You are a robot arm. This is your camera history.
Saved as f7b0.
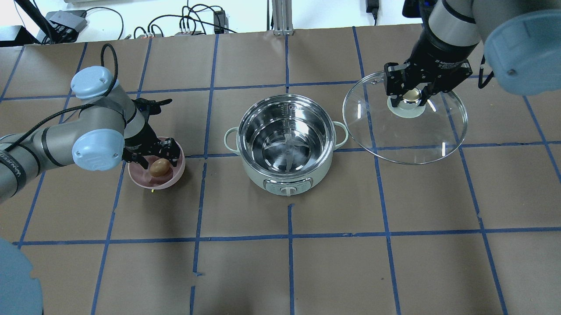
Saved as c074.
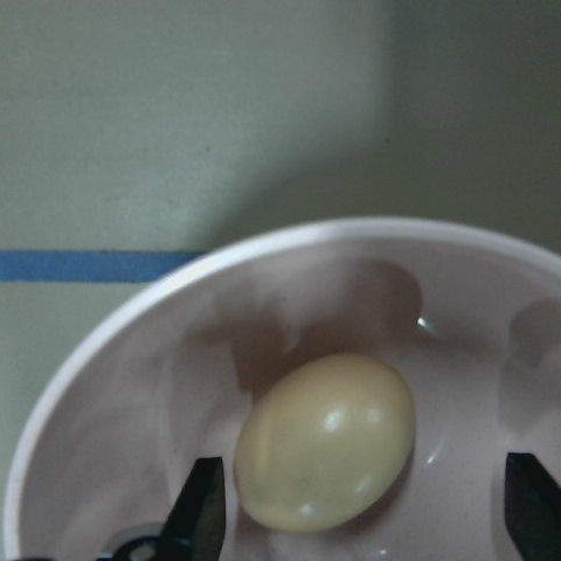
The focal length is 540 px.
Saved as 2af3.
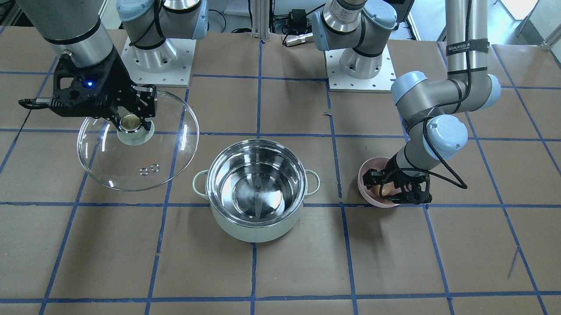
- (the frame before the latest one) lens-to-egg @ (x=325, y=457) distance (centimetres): 14
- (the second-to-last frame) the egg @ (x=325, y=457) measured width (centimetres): 6
